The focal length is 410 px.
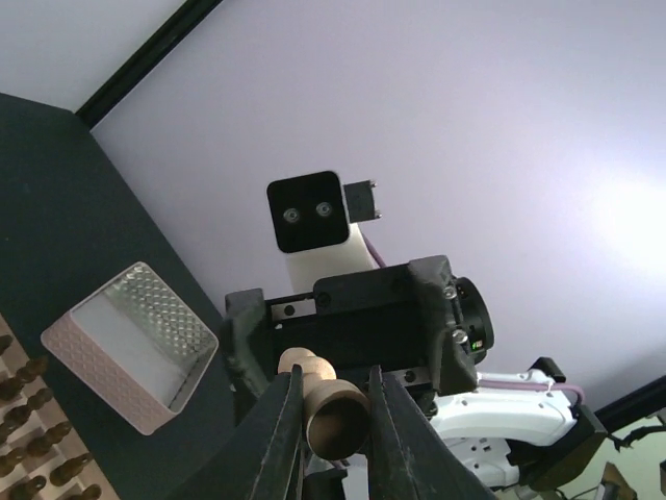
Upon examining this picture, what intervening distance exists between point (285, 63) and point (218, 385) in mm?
574

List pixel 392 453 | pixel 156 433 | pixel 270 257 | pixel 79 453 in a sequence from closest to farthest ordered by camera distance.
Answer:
1. pixel 392 453
2. pixel 79 453
3. pixel 156 433
4. pixel 270 257

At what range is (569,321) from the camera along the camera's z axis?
71.6 centimetres

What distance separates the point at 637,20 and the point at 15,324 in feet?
3.141

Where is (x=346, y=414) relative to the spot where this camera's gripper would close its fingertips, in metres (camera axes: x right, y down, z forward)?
(0.002, -0.002, -0.018)

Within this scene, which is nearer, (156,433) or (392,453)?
(392,453)

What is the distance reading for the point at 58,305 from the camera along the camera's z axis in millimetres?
489

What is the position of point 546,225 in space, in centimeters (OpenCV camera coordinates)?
(36.7, -4.7, 70.1)

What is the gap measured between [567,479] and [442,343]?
0.398 m

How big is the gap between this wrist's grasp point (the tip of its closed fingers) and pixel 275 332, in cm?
12.8

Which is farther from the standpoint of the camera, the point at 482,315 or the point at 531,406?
the point at 531,406

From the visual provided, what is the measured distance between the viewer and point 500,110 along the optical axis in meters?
0.690

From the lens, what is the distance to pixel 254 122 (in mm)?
769

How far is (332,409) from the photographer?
0.078m

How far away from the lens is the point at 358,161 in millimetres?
743

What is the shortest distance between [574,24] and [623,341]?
0.540m

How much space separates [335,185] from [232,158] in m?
0.613

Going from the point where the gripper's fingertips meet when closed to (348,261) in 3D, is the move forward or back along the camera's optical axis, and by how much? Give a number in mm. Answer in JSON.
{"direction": "forward", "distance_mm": 138}

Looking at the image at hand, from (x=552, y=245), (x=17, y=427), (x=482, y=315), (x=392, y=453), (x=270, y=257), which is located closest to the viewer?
(x=392, y=453)

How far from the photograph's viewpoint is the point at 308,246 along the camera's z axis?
9.02 inches

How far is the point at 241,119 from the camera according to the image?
2.538 feet

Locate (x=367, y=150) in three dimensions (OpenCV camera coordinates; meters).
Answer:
(0.060, -0.184, 0.738)

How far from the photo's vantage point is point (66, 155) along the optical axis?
673mm

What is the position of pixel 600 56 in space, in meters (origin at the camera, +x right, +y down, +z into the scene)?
(0.433, -0.318, 0.654)

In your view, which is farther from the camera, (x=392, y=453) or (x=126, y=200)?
(x=126, y=200)

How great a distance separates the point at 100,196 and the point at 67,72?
9.42 inches

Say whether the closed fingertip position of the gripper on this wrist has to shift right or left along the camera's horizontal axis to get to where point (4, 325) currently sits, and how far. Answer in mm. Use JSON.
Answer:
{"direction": "left", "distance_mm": 324}
